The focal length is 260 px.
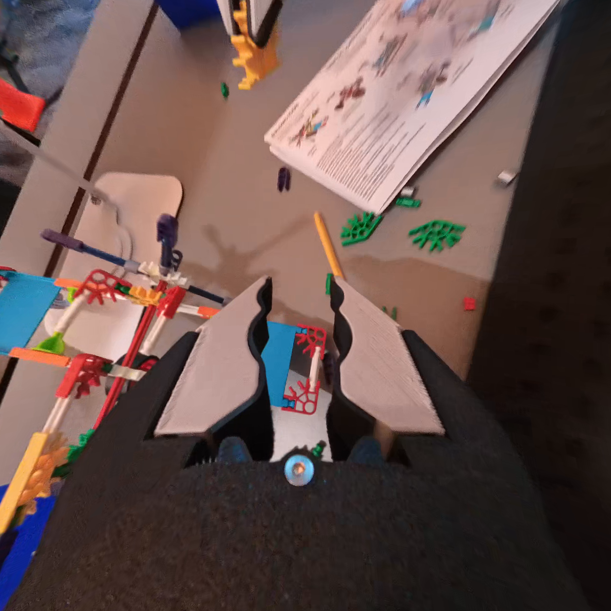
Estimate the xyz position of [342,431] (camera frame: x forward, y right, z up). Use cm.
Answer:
(7.8, 1.1, -3.8)

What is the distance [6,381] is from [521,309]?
0.59m

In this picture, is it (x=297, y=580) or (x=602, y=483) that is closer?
(x=297, y=580)

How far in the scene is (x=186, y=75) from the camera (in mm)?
333

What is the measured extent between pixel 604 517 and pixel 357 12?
43.0 cm

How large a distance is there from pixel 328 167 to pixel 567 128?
15.8 cm

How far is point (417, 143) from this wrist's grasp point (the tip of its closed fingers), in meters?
0.14

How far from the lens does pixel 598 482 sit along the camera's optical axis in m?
0.13

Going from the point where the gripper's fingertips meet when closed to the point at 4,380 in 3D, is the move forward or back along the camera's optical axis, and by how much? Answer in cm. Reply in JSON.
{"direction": "forward", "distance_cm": 20.1}

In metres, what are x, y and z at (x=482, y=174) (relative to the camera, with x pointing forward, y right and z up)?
(0.191, 0.132, 0.098)

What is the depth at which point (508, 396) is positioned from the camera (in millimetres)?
147

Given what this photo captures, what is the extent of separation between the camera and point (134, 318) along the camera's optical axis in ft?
0.92

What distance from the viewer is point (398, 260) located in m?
0.20

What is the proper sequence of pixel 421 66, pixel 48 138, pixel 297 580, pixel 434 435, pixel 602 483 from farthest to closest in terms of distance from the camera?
pixel 48 138, pixel 421 66, pixel 602 483, pixel 434 435, pixel 297 580

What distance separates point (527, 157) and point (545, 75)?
7.0cm

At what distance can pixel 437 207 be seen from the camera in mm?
198

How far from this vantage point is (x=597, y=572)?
0.12m

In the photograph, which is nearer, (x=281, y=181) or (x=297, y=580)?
(x=297, y=580)

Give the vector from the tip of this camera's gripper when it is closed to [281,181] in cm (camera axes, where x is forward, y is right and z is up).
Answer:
(9.6, -2.4, 10.5)

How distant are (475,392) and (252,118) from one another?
32.9 centimetres

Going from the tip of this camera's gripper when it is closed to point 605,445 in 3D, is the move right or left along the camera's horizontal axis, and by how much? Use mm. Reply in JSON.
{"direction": "right", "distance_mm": 151}

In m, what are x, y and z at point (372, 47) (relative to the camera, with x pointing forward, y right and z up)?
(0.232, 0.060, 0.234)

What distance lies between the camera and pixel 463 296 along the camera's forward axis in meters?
0.18

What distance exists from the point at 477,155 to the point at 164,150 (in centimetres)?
34.2

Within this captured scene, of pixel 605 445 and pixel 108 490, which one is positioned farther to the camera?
pixel 605 445

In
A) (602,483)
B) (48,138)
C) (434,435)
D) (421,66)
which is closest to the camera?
(434,435)

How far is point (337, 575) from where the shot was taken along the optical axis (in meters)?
0.04
